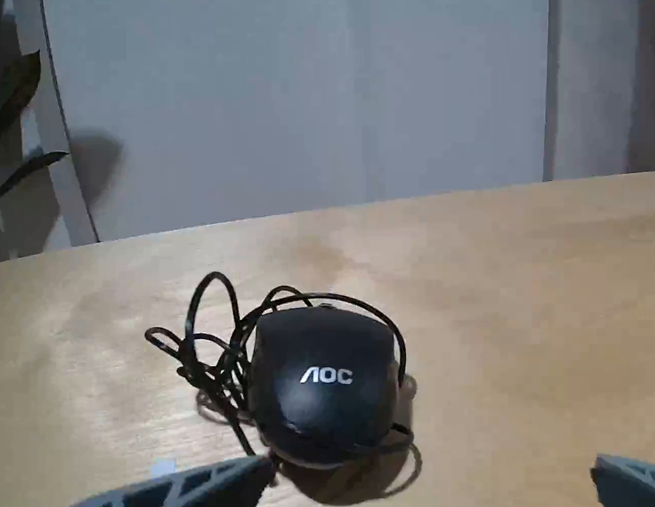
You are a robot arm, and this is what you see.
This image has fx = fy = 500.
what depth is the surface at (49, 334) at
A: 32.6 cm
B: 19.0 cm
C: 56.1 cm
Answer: A
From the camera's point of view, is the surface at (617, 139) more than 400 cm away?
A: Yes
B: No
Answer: B
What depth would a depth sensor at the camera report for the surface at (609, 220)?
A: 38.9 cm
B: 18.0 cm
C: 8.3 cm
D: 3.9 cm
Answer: A
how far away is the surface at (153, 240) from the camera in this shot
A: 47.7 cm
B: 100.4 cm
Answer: A
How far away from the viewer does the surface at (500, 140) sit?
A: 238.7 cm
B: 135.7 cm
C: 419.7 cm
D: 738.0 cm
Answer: B
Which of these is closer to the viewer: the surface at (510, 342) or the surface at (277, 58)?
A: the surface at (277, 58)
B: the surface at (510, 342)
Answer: B
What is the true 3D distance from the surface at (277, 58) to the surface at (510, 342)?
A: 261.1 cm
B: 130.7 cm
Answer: B
